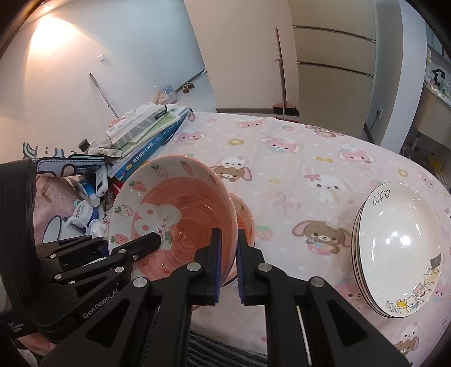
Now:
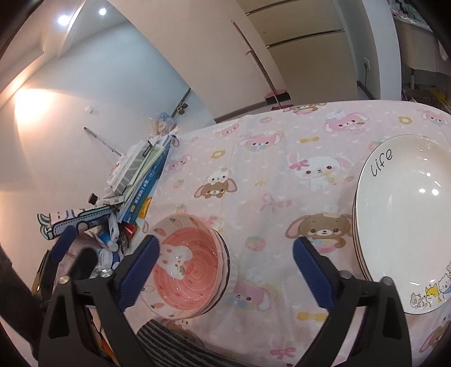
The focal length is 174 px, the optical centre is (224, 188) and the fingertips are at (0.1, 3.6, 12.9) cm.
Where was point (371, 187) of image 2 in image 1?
[370, 213]
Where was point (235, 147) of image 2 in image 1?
[256, 141]
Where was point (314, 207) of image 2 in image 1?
[319, 215]
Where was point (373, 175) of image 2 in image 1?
[373, 204]
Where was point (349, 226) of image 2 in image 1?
[344, 239]
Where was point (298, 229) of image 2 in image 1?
[303, 230]
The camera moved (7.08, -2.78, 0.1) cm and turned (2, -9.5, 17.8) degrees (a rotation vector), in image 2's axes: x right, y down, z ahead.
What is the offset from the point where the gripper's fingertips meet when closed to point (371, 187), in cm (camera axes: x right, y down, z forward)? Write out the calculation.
Same point in image 1: (370, 213)
Lens distortion: too large to triangulate
Depth ≈ 13.9 cm
Right of the camera ≈ 16.0 cm
Down from the camera ≈ -0.2 cm
Offset = (right, down, depth) - fingertips = (16.0, -0.2, 13.9) - (0.1, 3.6, 12.9) = (15.9, -3.8, 1.0) cm
Between the fingers? no
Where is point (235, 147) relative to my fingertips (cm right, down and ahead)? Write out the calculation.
Same point in image 1: (256, 141)
Lens distortion: small
Corrected for the turn = (256, 141) rotated by (-2, 9.5, -17.8) degrees = (270, 133)
Shift in x = 270 - 235 = 35 px
Pixels from centre = 270 - 224 = 46 px
Depth = (focal length * move right - pixels from centre * move ahead) / shift = (174 * 7.08 - 46 * 0.1) / 35 = (1231.92 - 4.6) / 35 = 1227.32 / 35 = 35.1 cm
Right of the camera ≈ 2.2 cm
Down from the camera ≈ -8.5 cm
Offset = (right, down, depth) - fingertips = (2.2, -8.5, 35.1) - (0.1, 3.6, 12.9) = (2.1, -12.1, 22.2) cm
Between the fingers? no
